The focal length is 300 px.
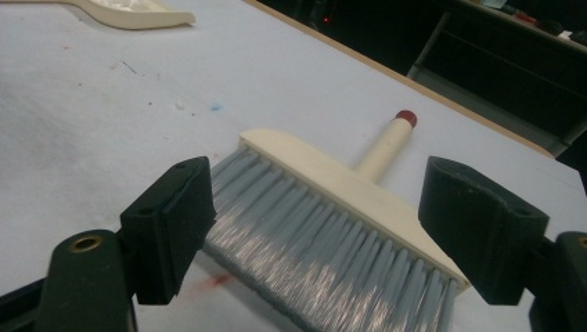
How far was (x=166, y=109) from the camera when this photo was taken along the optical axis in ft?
0.754

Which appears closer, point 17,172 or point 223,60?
point 17,172

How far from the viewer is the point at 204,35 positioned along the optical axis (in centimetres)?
35.2

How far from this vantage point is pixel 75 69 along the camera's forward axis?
0.770ft

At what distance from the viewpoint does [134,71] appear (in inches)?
10.09

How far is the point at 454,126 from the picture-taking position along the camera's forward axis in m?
0.360

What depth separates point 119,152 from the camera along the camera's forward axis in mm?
185

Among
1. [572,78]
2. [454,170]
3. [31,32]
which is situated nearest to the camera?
[454,170]

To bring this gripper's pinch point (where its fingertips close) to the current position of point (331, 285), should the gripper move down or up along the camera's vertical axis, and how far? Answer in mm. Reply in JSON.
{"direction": "down", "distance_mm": 51}

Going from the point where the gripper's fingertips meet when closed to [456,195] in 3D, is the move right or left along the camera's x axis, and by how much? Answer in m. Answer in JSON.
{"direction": "right", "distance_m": 0.036}

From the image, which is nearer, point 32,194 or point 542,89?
point 32,194

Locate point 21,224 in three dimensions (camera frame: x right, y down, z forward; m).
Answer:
(-0.125, 0.027, 0.138)

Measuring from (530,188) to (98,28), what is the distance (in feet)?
1.502

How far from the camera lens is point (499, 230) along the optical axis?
6.9cm

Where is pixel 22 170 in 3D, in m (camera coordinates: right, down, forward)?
(-0.143, 0.003, 0.158)

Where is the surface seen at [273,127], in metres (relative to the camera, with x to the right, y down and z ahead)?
(-0.016, -0.032, 0.252)

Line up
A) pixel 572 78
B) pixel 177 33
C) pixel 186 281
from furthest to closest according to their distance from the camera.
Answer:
pixel 572 78
pixel 177 33
pixel 186 281

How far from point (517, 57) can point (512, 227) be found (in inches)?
63.68

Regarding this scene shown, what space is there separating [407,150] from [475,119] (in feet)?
0.761

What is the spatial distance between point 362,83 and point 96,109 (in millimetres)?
289

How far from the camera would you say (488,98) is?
1439 mm

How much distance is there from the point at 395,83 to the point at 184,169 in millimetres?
385

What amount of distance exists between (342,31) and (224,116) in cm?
181.6

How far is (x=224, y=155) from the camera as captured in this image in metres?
0.211

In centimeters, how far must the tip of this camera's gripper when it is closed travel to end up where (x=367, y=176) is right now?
12.4

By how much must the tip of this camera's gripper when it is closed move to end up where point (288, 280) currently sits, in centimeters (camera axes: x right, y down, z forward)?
(-1.1, 4.7, 2.9)

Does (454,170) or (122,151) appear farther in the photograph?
(122,151)
